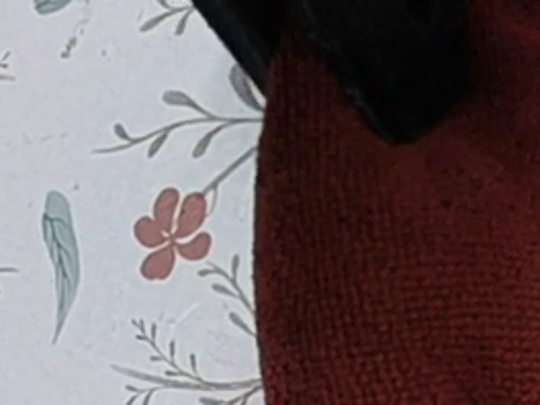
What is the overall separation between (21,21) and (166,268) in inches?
3.13

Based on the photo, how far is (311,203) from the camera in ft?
0.278

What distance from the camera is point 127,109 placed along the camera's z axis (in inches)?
5.89

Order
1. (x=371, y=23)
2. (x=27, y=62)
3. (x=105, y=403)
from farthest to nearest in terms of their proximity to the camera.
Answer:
(x=27, y=62)
(x=105, y=403)
(x=371, y=23)

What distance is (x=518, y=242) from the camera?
0.269 ft

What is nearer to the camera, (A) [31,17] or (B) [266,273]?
(B) [266,273]

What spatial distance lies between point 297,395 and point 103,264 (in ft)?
0.243

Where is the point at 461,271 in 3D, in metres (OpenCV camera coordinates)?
(0.023, 0.008, 0.080)

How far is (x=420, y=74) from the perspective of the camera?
88 mm

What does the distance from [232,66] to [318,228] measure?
6.8 centimetres

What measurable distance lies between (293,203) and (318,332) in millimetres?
16

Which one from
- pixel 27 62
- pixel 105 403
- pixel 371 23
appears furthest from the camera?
pixel 27 62

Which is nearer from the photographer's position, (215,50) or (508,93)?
(508,93)

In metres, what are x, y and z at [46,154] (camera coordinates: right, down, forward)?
(-0.052, -0.011, 0.155)

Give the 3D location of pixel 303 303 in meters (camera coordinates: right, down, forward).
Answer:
(0.004, 0.012, 0.082)

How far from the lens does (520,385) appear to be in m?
0.077

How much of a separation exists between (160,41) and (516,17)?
82 millimetres

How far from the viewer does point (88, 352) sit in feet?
0.459

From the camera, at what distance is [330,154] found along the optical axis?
8.6cm

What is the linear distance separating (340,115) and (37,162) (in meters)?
0.092

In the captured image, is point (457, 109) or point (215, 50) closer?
point (457, 109)

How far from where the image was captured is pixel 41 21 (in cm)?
16.6

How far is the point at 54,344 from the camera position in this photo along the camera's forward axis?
0.143 m
